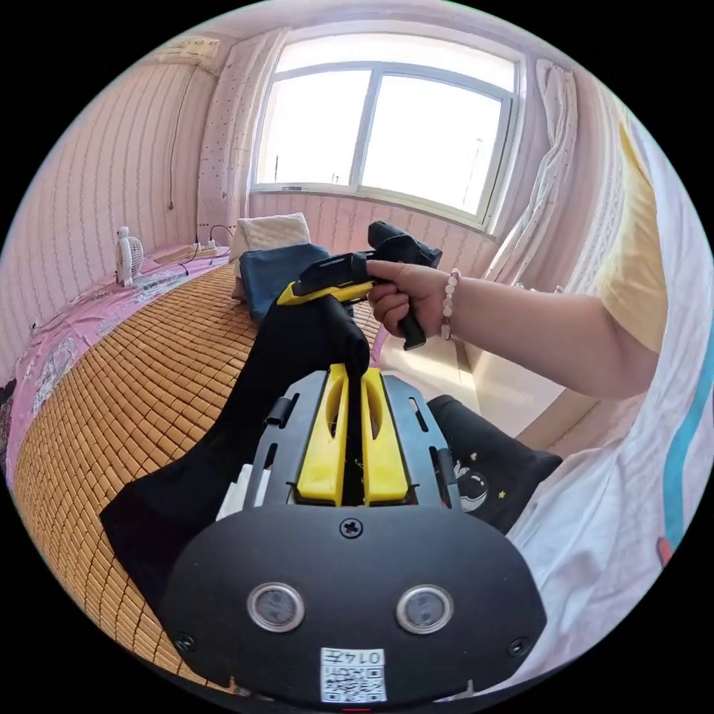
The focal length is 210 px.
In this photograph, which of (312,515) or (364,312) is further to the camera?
(364,312)

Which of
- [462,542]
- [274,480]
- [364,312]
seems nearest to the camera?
[462,542]

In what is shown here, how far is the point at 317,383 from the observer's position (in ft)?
0.335

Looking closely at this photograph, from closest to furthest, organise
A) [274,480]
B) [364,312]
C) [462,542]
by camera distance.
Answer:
[462,542] → [274,480] → [364,312]

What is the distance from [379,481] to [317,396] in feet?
0.155

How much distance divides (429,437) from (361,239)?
1.575 m

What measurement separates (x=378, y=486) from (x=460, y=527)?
29 mm

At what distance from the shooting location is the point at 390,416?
0.087 meters

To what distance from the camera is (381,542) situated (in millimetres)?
41

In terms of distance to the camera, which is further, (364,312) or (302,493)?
(364,312)

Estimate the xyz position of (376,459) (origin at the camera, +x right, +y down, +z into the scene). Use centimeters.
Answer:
(0.6, 3.3, 7.0)

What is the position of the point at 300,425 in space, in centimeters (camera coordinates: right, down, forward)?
(-2.4, 2.4, 8.0)

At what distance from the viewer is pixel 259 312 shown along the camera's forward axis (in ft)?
1.647

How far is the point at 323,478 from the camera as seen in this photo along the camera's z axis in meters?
0.062

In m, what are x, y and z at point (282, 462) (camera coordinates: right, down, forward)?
(-0.027, 0.034, 0.065)

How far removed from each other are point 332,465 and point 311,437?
0.049 feet

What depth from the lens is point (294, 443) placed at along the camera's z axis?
2.85 inches

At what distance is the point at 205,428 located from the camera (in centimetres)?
29.2

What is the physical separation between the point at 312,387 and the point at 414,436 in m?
0.053

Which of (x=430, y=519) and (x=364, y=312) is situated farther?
(x=364, y=312)

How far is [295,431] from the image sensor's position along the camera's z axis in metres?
0.077

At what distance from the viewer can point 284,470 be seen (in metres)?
0.063
